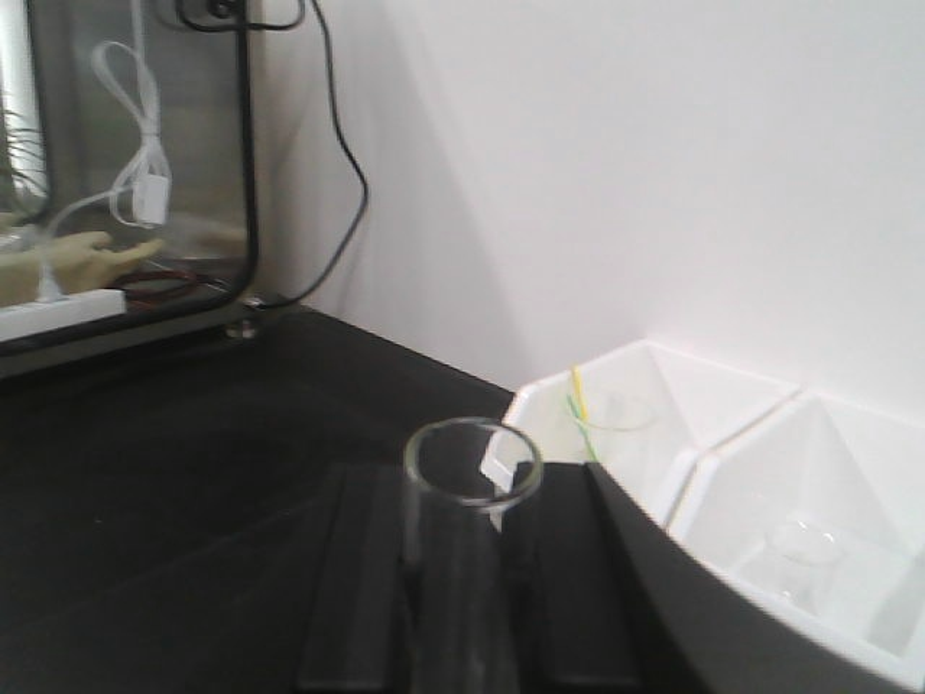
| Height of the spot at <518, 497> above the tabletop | 30.8 cm |
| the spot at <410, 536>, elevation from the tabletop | 30.6 cm |
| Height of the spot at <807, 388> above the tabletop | 13.0 cm |
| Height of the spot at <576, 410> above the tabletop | 10.2 cm |
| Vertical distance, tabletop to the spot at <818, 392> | 13.0 cm |
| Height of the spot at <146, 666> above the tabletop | 0.0 cm |
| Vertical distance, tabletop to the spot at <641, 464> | 4.7 cm |
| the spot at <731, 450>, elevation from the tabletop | 12.9 cm |
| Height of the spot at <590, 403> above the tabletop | 10.1 cm |
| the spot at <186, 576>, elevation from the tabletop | 0.0 cm |
